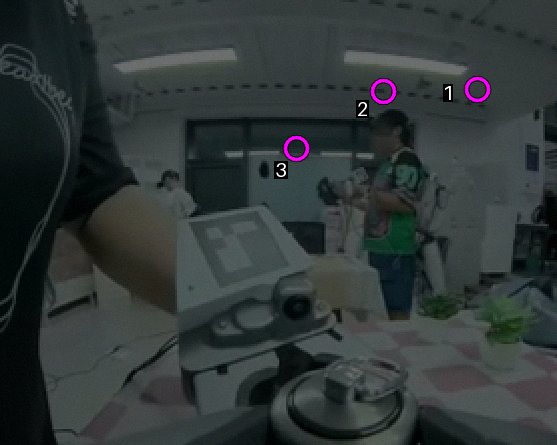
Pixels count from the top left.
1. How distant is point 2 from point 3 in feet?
Around 5.0 ft, point to point.
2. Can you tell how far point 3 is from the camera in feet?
Around 14.6 ft.
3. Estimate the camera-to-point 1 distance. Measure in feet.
About 10.4 ft from the camera.
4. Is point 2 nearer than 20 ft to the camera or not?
yes
